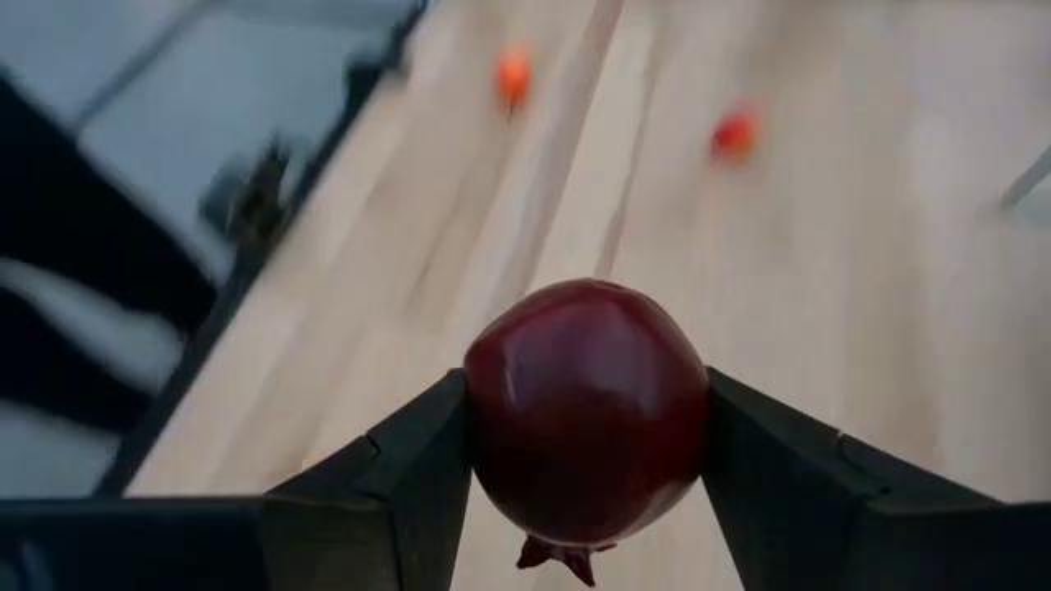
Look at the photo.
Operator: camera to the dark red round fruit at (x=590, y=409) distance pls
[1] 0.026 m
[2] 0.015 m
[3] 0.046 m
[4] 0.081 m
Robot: [4]
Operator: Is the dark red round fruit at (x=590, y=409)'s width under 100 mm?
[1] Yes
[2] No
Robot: [1]
